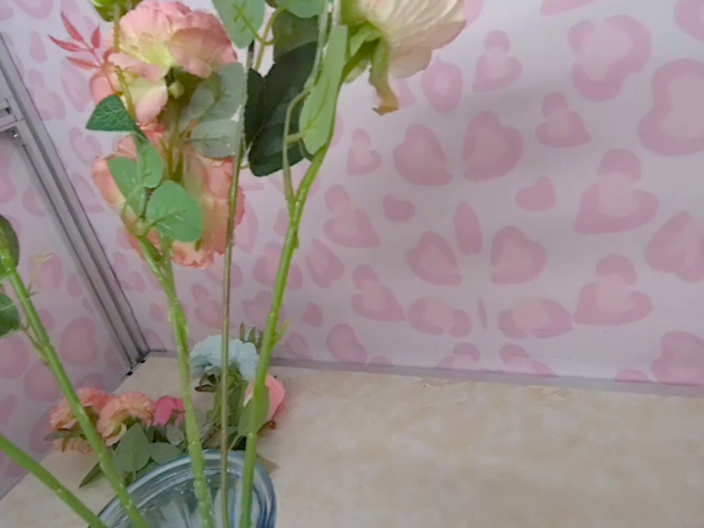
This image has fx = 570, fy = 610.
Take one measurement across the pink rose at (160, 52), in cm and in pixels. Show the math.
Physical size ≈ 7.7 cm
Edges: (96, 100), (212, 14)
Apparent size = √((212 − 96)² + (100 − 14)²) = 144 px
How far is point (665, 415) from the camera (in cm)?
50.9
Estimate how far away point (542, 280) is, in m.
0.577
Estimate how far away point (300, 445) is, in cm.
61.7
